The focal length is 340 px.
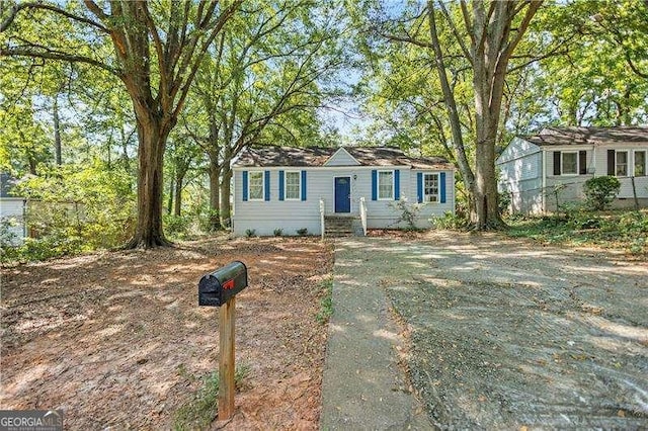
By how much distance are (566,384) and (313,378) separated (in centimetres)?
181

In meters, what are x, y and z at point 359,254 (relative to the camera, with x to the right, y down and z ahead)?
(0.88, 0.95, 8.20)

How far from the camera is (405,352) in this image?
2.88m

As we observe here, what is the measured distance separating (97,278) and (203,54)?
6.69m

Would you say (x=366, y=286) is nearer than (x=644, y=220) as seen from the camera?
Yes

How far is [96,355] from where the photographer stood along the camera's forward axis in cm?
321

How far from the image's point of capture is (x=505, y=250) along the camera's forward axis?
27.1 ft

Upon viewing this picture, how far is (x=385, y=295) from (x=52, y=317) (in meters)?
4.40

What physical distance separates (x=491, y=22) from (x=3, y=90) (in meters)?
15.0

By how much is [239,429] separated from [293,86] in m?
17.4

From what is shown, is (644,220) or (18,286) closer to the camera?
(18,286)

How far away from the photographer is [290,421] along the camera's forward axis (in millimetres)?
2125

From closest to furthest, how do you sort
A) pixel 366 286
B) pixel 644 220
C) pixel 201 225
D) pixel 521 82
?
pixel 366 286 → pixel 644 220 → pixel 201 225 → pixel 521 82

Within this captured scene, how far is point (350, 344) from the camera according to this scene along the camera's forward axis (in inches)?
120

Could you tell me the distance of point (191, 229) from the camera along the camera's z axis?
18266mm

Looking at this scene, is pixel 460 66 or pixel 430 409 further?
pixel 460 66

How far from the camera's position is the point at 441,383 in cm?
240

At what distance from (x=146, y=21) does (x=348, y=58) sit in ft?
30.6

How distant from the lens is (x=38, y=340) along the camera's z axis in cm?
368

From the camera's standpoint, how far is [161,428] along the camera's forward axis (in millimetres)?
2146

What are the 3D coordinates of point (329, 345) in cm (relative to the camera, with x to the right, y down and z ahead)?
(5, 118, 305)

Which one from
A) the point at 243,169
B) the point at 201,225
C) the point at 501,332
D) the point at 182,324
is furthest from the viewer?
the point at 201,225

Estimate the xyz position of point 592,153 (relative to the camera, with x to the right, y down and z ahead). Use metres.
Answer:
(12.68, -2.94, 15.83)
